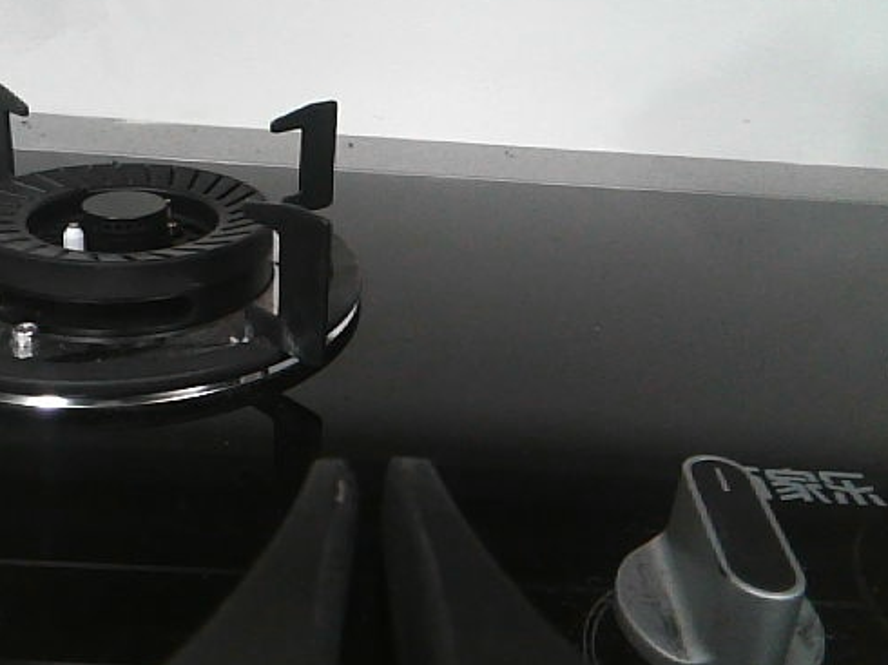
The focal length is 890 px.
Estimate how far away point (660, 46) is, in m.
0.566
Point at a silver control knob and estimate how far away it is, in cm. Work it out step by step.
Pixel: (713, 609)
Edges: (625, 635), (790, 553)
Apparent size = √((790 − 625)² + (635 − 553)²) = 184 px
Physical size ≈ 4.0 cm
Depth = focal length × physical size ÷ apparent size = 890 × 4.0 ÷ 184 = 19.3 cm
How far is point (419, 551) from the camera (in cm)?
8.5
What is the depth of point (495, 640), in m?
0.069
